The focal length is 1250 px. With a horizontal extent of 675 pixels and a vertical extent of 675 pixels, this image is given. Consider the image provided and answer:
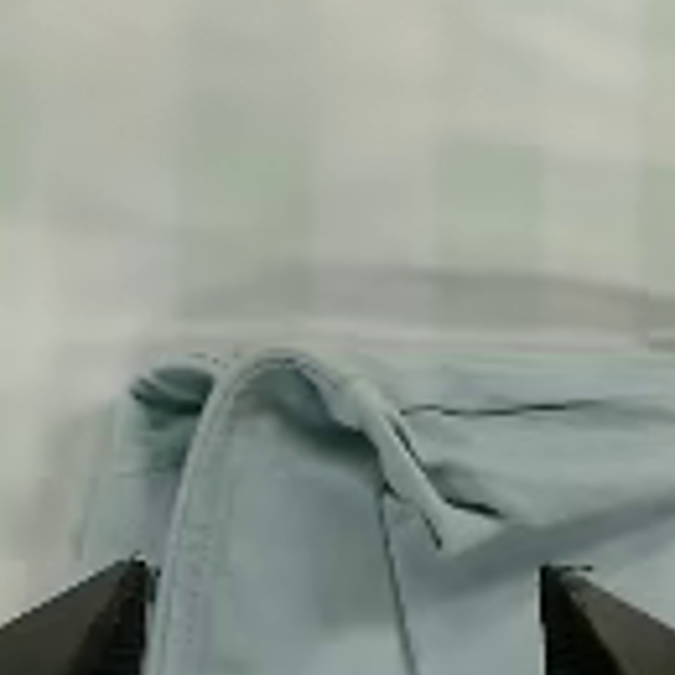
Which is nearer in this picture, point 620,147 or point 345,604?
point 345,604

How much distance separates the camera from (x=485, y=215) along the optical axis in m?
0.366

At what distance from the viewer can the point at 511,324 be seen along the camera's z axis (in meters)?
0.366

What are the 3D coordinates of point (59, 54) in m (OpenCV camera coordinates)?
(-0.067, -0.068, 0.307)

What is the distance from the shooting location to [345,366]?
1.065 feet

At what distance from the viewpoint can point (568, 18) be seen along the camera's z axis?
1.279 ft

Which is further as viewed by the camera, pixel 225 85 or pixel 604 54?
pixel 604 54

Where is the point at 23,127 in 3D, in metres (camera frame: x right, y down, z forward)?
(-0.074, -0.050, 0.300)

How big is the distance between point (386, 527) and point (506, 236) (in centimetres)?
9.7

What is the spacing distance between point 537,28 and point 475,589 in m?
0.170

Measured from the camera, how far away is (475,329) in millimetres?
359

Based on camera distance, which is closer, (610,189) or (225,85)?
(225,85)

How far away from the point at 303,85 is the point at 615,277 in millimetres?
118

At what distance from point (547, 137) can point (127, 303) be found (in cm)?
14.6

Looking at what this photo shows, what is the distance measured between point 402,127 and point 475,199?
0.100 ft

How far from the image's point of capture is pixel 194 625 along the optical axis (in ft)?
1.002

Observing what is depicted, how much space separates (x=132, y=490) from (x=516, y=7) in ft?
0.616

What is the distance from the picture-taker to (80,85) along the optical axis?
309mm

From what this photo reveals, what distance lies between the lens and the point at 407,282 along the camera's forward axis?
13.77 inches

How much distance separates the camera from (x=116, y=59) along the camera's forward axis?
314mm

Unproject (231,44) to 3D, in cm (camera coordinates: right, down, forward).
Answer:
(-2.8, -7.6, 33.1)
